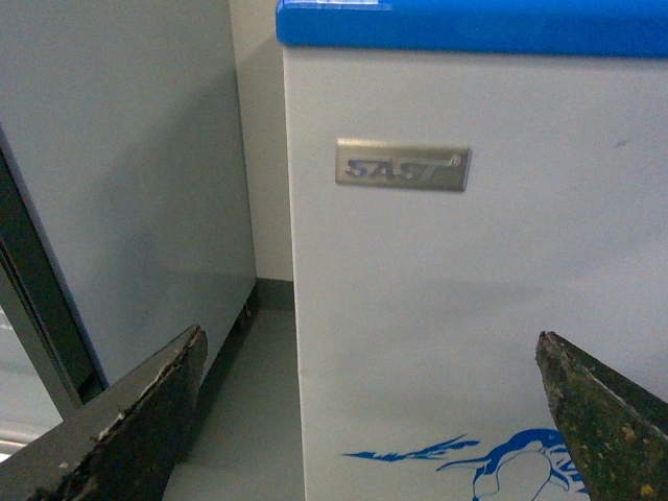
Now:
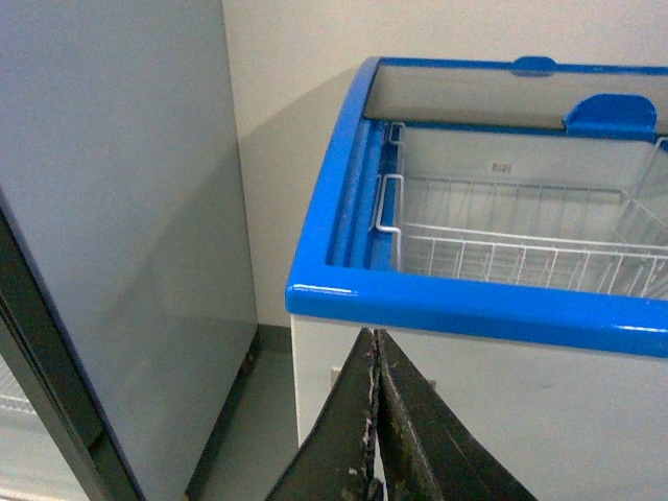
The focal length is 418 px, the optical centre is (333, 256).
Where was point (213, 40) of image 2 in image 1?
[220, 42]
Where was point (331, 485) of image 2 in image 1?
on the gripper
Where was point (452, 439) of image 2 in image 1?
on the gripper
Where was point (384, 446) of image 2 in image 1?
on the gripper
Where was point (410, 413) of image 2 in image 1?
on the gripper
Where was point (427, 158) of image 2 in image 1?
hidden
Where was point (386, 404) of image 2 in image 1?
on the gripper
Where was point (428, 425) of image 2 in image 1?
on the gripper
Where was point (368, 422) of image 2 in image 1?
on the gripper
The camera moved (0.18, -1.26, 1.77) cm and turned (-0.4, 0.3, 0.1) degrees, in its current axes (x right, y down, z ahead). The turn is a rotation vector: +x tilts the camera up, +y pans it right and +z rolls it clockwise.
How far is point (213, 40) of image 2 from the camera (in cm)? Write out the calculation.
Same point in image 1: (220, 42)
Lens distortion: small
Corrected for the turn = (220, 42) rotated by (0.4, -0.3, -0.1) degrees = (217, 38)
Shift in x = 217 − 213 = 4 px, too small to triangulate
Estimated depth ≈ 71.5 cm
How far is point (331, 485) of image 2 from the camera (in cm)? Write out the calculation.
Same point in image 1: it moves with the camera, so can't triangulate
Estimated depth ≈ 5.7 cm
